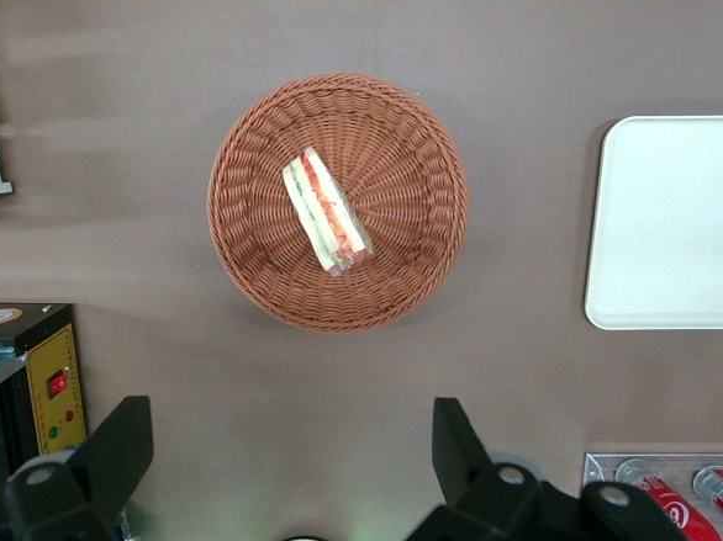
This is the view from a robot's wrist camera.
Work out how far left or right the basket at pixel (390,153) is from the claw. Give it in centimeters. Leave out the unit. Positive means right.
8.4

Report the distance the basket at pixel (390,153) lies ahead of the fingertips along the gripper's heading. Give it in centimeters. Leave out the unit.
42.2

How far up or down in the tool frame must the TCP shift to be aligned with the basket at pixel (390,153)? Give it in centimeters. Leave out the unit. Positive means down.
-10.0

